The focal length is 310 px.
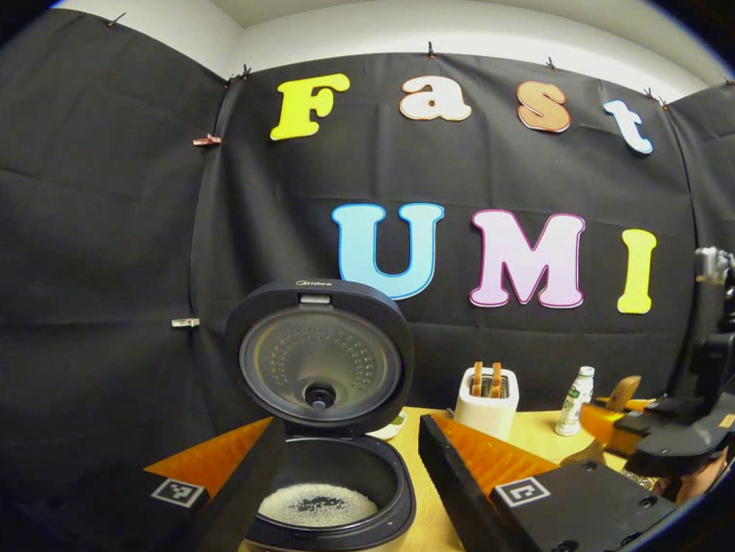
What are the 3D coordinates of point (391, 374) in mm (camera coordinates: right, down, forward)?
(32, 140, 365)

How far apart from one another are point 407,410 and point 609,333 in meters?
0.641

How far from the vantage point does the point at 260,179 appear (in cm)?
95.3

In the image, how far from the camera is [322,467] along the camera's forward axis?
0.358 m

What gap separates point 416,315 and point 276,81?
117.1 cm

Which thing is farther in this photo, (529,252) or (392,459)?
(529,252)

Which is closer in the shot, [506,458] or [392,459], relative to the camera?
[506,458]

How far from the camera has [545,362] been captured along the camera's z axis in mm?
720

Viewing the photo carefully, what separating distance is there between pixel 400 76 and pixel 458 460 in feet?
4.000

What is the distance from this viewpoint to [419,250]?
868mm

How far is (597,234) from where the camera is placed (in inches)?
27.30

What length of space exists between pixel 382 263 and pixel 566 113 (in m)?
0.893

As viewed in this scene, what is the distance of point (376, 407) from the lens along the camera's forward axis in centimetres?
37.9

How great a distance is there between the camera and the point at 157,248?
789 mm

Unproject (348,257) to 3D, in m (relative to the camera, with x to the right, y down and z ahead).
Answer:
(-0.055, -0.061, 0.898)

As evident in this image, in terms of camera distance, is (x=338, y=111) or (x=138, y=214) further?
(x=338, y=111)

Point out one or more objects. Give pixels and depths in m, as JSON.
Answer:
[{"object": "open rice cooker", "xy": [326, 494], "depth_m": 0.333}]

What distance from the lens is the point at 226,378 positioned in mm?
915
